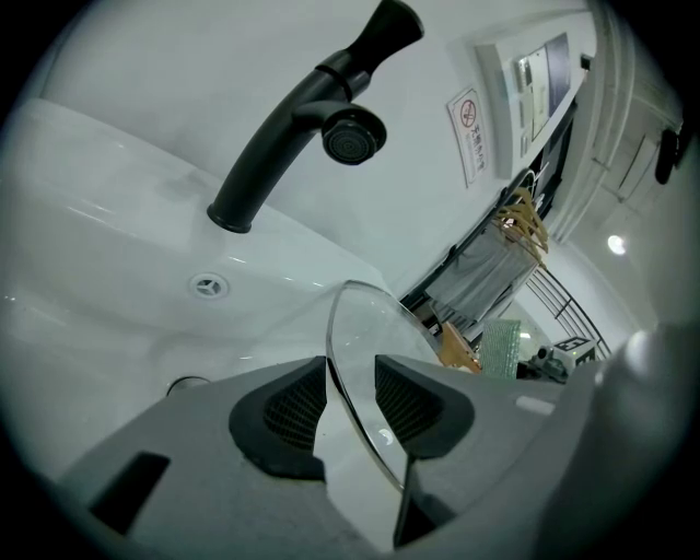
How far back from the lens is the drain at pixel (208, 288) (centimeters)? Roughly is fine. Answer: 11 centimetres
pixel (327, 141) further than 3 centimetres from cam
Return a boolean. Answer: true
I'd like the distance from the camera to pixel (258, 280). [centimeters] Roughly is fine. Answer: 14 centimetres
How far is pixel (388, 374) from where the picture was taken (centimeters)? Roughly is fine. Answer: 9 centimetres
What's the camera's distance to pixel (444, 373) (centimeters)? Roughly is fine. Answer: 7 centimetres
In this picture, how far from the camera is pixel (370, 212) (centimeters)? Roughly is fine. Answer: 32 centimetres
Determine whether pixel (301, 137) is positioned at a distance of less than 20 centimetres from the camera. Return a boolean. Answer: true
